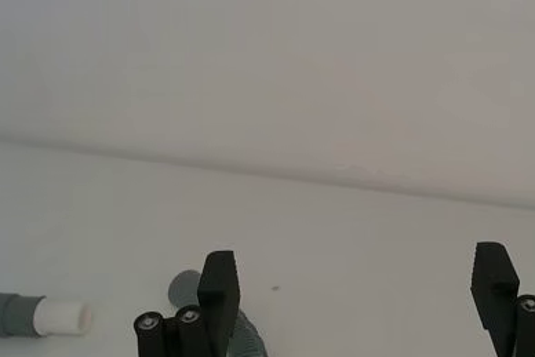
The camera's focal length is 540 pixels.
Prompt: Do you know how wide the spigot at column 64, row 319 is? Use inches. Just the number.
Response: 0.9

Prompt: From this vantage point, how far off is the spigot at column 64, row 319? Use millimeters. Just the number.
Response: 339

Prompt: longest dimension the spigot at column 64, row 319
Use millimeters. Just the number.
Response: 35

